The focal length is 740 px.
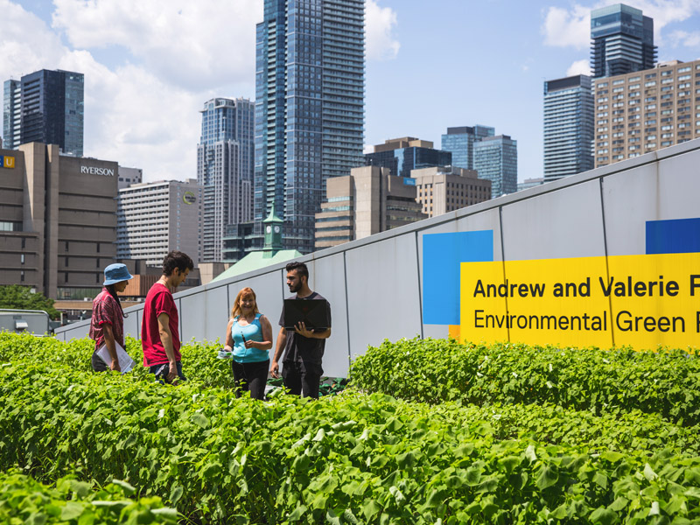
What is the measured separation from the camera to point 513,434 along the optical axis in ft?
17.9

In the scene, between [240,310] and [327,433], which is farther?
[240,310]

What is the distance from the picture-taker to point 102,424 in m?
4.65

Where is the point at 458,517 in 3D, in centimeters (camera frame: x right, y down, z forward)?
(44, 104, 299)

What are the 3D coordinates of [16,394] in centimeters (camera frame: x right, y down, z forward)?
(-246, 97, 544)

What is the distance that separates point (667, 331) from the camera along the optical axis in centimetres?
955

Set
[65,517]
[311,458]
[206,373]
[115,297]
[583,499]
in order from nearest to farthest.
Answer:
[65,517], [583,499], [311,458], [115,297], [206,373]

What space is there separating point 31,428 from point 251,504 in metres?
2.09

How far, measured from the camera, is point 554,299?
34.8 feet

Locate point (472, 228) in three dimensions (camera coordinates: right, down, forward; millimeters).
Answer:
(1933, -534, 11672)

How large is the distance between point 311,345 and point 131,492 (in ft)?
16.3

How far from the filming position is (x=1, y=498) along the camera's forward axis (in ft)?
8.41

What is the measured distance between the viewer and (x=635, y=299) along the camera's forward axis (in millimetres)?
9852

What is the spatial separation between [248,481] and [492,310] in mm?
7990

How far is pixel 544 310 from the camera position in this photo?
10688 mm

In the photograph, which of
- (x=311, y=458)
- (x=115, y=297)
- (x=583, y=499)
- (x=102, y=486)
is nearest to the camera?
(x=583, y=499)

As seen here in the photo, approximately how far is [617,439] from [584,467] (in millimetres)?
2121

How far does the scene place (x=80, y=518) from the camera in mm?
2387

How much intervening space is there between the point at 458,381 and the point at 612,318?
328 cm

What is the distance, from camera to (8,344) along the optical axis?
38.3 ft

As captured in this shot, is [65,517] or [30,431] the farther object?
[30,431]

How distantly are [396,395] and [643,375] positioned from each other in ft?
9.09

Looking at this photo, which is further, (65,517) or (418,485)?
(418,485)
